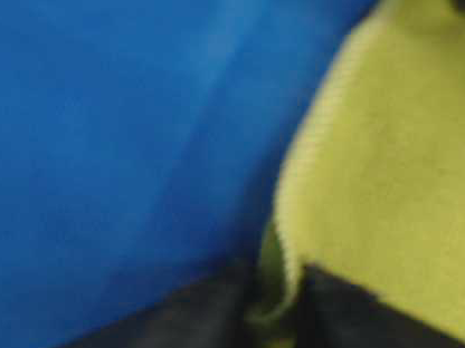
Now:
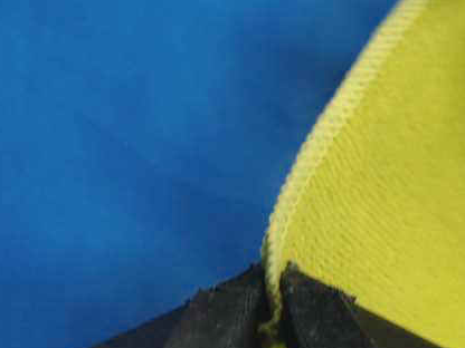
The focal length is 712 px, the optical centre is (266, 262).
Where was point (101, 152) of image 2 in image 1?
out of view
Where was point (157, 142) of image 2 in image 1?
out of view
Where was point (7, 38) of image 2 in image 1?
out of view
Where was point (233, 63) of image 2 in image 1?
out of view
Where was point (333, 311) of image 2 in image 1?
on the gripper
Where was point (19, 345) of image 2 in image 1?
out of view
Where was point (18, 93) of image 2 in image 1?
out of view
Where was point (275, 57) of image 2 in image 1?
out of view
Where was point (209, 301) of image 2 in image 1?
on the gripper
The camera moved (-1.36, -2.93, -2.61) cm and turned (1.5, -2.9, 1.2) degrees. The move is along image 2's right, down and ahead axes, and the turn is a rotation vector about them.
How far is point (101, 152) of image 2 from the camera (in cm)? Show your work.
Match in image 1: out of view, so can't triangulate
Depth ≈ 20.2 cm
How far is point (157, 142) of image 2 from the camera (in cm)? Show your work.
Match in image 1: out of view, so can't triangulate
Depth ≈ 20.3 cm
